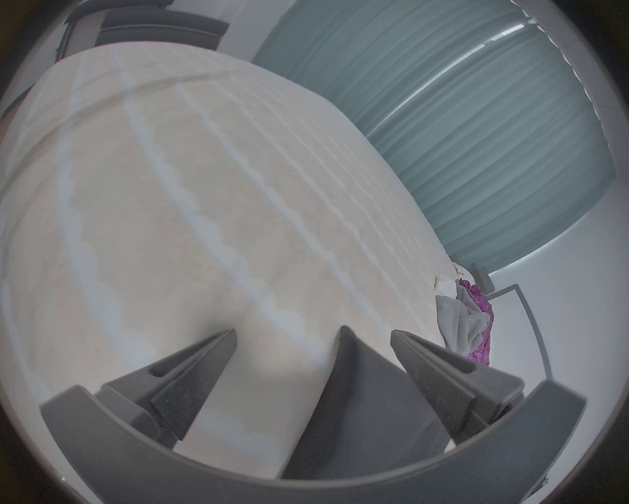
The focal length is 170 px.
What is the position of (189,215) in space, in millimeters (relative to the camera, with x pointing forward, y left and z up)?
(100, 86, 26)

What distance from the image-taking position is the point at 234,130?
16.5cm

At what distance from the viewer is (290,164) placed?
206mm

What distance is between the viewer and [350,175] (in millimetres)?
334

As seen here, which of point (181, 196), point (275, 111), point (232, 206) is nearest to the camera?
point (181, 196)

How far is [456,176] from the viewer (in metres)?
1.022

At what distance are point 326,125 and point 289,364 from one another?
57.4cm

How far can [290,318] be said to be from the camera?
115 mm

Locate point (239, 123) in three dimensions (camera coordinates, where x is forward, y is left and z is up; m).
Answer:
(0.178, 0.096, 0.168)

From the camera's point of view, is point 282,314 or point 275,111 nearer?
point 282,314

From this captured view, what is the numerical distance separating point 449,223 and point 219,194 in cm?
168.5

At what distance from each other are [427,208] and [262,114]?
4.899 feet

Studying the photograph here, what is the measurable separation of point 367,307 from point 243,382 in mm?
139

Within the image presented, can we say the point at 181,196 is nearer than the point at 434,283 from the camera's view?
Yes

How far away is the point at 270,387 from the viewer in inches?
3.32

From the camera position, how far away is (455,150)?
937 millimetres

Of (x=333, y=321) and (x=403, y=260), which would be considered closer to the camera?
(x=333, y=321)

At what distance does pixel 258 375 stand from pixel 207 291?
0.189ft

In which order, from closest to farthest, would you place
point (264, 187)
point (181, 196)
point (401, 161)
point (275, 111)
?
point (181, 196) < point (264, 187) < point (275, 111) < point (401, 161)

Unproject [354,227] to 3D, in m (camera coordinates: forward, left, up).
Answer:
(0.234, -0.057, 0.035)

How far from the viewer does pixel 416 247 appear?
1.416 ft

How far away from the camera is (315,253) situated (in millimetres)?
160

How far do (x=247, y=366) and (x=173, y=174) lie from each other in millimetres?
145
